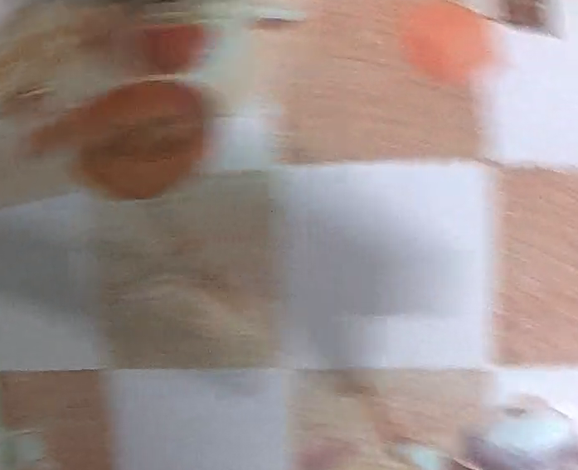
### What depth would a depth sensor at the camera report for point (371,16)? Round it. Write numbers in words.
twelve centimetres

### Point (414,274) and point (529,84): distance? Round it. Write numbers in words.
six centimetres

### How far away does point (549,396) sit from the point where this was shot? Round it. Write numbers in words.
eleven centimetres

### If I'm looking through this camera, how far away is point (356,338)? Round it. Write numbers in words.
twelve centimetres

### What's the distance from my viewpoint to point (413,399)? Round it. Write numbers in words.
twelve centimetres

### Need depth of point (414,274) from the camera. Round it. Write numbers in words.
twelve centimetres

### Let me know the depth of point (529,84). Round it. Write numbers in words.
eleven centimetres

